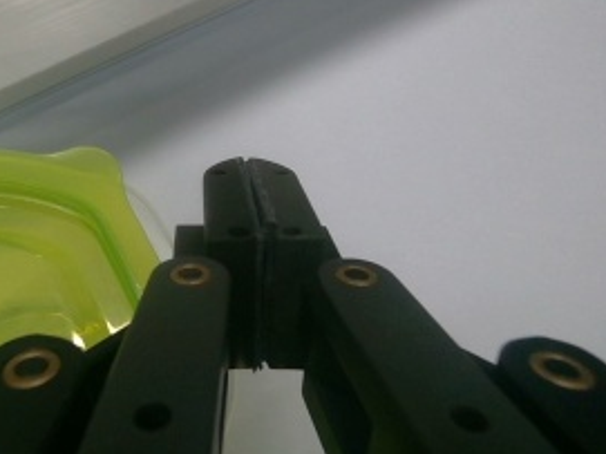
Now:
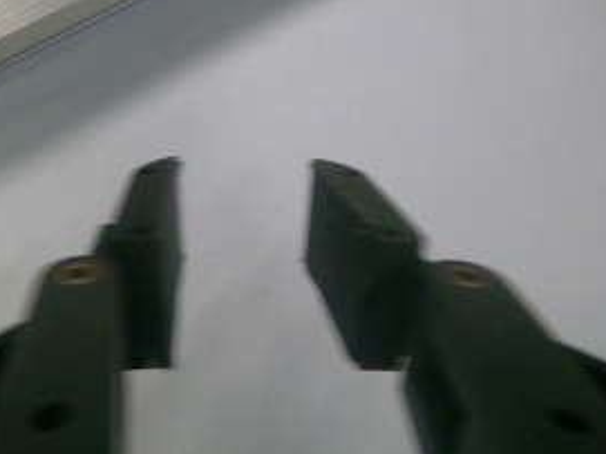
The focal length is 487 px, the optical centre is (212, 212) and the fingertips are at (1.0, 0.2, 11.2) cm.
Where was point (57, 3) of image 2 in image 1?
[178, 1]
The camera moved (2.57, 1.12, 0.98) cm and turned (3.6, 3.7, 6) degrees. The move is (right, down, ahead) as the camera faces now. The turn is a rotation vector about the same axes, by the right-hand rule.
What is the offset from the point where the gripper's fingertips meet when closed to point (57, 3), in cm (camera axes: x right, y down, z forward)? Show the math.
Match in image 1: (178, 1)
Lens distortion: small
With the camera's turn undone = (178, 1) rotated by (-3.6, -3.7, -6) degrees = (127, 41)
Disparity in x = 127 − 57 = 70 px
Pixels from centre = 127 − 212 = -85 px
Depth = (focal length × move right − pixels from centre × move ahead) ÷ disparity = (487 × 2.57 − (-85) × 0.98) ÷ 70 = (1251.59 − (-83.3)) ÷ 70 = 1334.89 ÷ 70 = 19.1 cm
Right of the camera = (x − centre x) × depth ÷ focal length = (57 − 212) × 19.1 ÷ 487 = -6.1 cm
Down from the camera = (y − centre y) × depth ÷ focal length = (3 − 212) × 19.1 ÷ 487 = -8.2 cm
From the fingertips = (right, down, depth) − fingertips = (-6.1, -8.2, 19.1) − (1.0, 0.2, 11.2) = (-7.1, -8.4, 7.9) cm
Between the fingers? no
